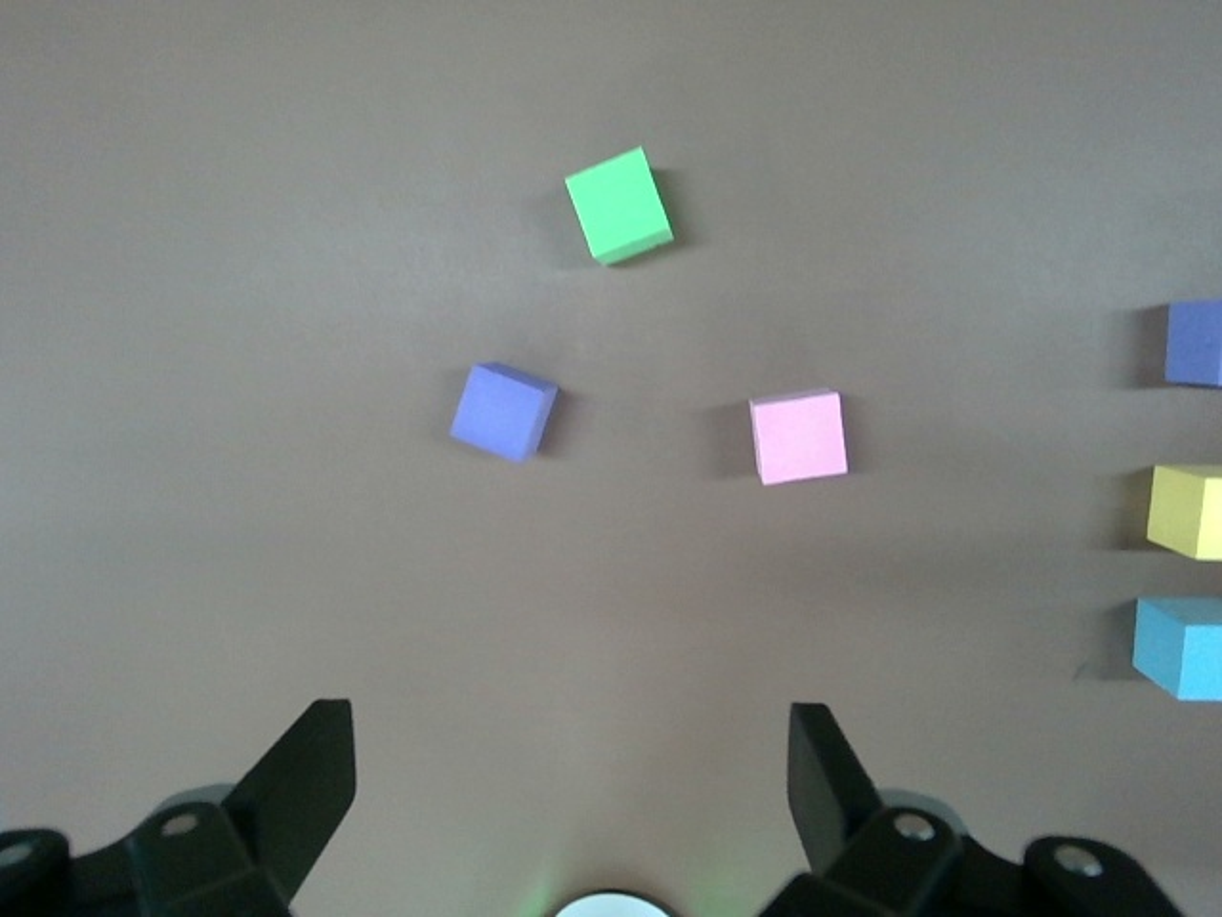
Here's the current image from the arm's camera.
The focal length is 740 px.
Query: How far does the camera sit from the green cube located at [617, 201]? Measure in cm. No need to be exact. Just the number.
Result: 53
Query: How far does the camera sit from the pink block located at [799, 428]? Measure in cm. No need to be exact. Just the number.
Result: 55
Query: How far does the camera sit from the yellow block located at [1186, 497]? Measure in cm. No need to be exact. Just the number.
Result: 54
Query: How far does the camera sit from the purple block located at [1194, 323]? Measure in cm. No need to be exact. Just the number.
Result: 54
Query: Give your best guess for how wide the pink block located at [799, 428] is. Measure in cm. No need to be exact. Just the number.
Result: 6
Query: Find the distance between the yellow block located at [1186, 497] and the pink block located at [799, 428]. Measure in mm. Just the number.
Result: 292
